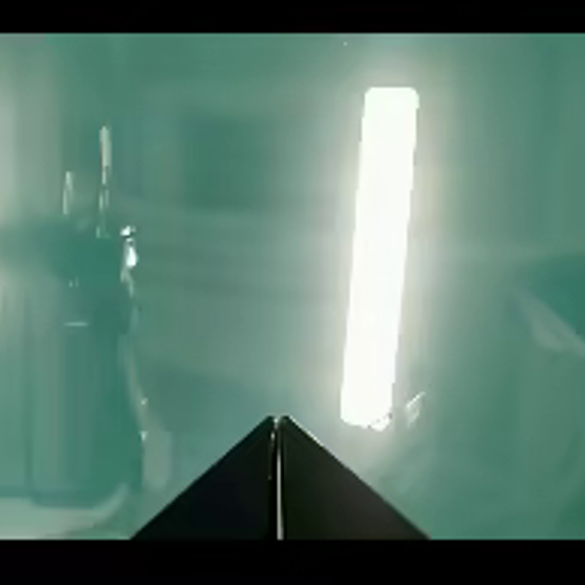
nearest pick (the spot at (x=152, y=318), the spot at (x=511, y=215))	spot at (x=511, y=215)
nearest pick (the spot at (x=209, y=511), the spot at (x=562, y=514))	spot at (x=209, y=511)
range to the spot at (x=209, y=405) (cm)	34.4
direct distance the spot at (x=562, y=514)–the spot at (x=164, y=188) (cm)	22.4
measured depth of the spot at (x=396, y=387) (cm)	29.9
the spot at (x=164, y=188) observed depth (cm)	33.1
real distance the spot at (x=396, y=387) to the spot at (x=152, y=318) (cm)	12.9
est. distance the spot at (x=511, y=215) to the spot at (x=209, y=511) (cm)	19.4
